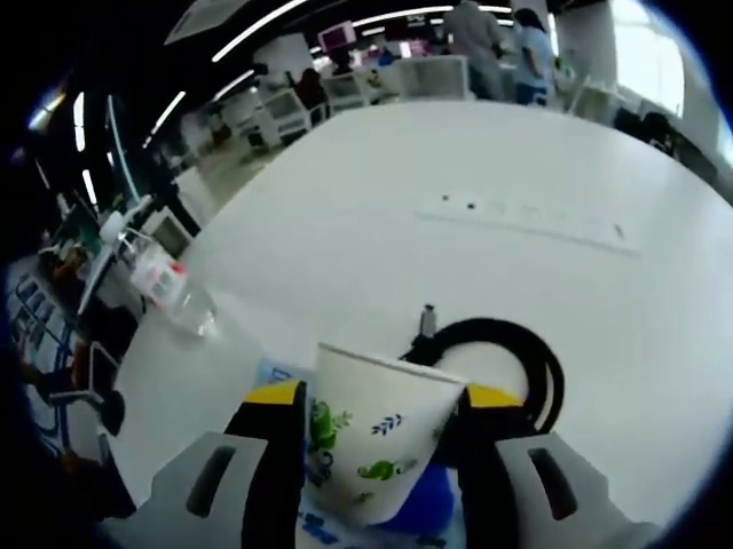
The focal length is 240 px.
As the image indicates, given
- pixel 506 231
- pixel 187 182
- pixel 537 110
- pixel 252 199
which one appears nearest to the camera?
pixel 506 231

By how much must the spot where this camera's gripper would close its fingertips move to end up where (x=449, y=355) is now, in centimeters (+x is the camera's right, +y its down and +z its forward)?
(4.0, -0.1, 3.7)

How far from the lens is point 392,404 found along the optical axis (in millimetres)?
80

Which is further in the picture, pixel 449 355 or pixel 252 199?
pixel 252 199

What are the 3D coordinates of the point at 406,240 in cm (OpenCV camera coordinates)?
(2.9, -4.0, 24.5)

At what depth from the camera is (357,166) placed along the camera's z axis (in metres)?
0.382

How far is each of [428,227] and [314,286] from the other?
0.134 meters

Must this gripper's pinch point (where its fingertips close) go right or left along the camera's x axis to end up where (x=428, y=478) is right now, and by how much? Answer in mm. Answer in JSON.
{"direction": "right", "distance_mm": 19}

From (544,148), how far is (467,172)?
0.196m

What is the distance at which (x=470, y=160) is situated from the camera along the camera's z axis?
12.57 inches

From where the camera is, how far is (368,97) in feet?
6.461

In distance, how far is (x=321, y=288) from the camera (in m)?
0.233

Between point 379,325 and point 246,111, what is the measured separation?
5467mm

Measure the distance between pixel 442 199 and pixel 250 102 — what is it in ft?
17.468

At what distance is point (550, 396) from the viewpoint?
0.403 feet

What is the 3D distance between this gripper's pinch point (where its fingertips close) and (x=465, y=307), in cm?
8.8

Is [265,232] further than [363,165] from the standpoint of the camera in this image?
No

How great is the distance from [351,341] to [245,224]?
11.86 inches

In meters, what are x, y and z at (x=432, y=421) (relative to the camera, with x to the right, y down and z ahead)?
(0.021, 0.055, 0.080)

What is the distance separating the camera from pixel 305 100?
1940 millimetres

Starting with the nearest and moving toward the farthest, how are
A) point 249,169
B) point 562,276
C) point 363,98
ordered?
point 562,276 < point 363,98 < point 249,169

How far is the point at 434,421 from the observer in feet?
0.264

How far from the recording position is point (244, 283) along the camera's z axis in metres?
0.270

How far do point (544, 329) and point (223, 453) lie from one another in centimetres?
20.6

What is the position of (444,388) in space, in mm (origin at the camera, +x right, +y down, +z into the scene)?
(25, 41, 83)

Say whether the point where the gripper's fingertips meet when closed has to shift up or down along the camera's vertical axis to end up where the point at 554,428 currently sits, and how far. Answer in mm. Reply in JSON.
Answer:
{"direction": "down", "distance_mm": 46}

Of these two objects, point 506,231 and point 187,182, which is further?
point 187,182
